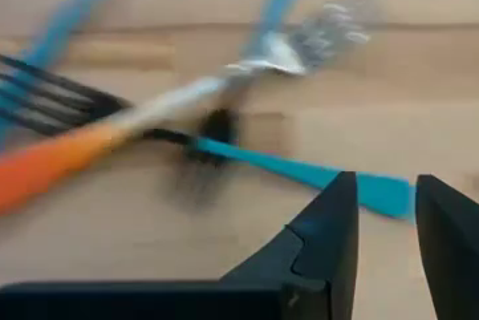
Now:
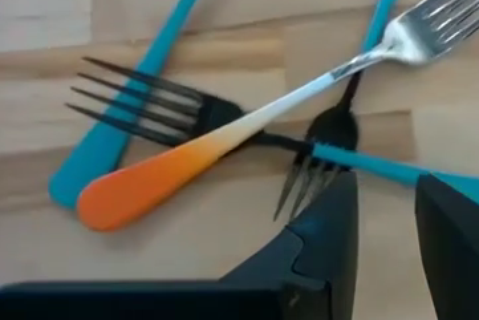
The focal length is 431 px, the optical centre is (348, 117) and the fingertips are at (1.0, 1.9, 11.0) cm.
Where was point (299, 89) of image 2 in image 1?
[188, 89]
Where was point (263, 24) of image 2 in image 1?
[152, 30]
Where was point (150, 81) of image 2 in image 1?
[37, 73]
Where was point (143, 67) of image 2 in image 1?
[29, 59]
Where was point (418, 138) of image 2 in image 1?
[298, 137]
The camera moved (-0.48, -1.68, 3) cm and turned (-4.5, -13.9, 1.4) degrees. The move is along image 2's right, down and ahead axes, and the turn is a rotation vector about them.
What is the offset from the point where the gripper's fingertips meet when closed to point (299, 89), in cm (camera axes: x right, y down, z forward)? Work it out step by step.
In image 1: (188, 89)
Lens distortion: small
With the camera's turn undone = (188, 89) rotated by (4.5, 13.9, -1.4) degrees = (297, 60)
Shift in y = 60 - 89 = -29 px
Pixels from centre = 60 - 117 = -57 px
Depth = (focal length · move down - pixels from centre · move ahead) / shift = (431 · (-1.68) - (-57) · 3) / (-29) = (-724.08 - (-171)) / (-29) = -553.08 / (-29) = 19.1 cm
Right of the camera = (x - centre x) · depth / focal length = (299 - 348) · 19.1 / 431 = -2.2 cm
Down from the camera = (y - centre y) · depth / focal length = (89 - 117) · 19.1 / 431 = -1.2 cm
Offset = (right, down, depth) - fingertips = (-2.2, -1.2, 19.1) - (1.0, 1.9, 11.0) = (-3.2, -3.1, 8.1) cm
Would the fingertips close on that exact spot? no
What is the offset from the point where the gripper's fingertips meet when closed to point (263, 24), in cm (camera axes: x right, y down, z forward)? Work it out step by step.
In image 1: (152, 30)
Lens distortion: small
With the camera's turn undone = (152, 30) rotated by (4.5, 13.9, -1.4) degrees = (263, 5)
Shift in y = 5 - 24 = -19 px
Pixels from centre = 5 - 117 = -112 px
Depth = (focal length · move down - pixels from centre · move ahead) / shift = (431 · (-1.68) - (-112) · 3) / (-19) = (-724.08 - (-336)) / (-19) = -388.08 / (-19) = 20.4 cm
Right of the camera = (x - centre x) · depth / focal length = (263 - 348) · 20.4 / 431 = -4.0 cm
Down from the camera = (y - centre y) · depth / focal length = (24 - 117) · 20.4 / 431 = -4.4 cm
Offset = (right, down, depth) - fingertips = (-4.0, -4.4, 20.4) - (1.0, 1.9, 11.0) = (-5.0, -6.3, 9.4) cm
Would the fingertips close on that exact spot? no
